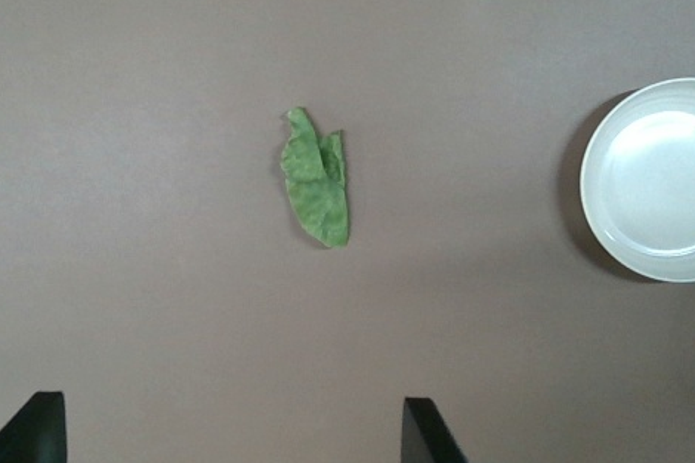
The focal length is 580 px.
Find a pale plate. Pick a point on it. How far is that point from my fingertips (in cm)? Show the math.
Where the fingertips would meet: pixel (234, 425), depth ≈ 16.4 cm
Pale plate: pixel (661, 157), depth ≈ 56.6 cm
Forward = object depth − fingertip depth = 56.6 − 16.4 = 40.2 cm
Right of the fingertips ≈ 40.0 cm
Down from the fingertips ≈ -11.4 cm
Distance = √(forward² + right² + down²) = √(40.2² + 40.0² + (-11.4)²) = 57.8 cm
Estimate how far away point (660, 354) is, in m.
0.585
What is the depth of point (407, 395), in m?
0.603
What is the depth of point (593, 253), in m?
0.584
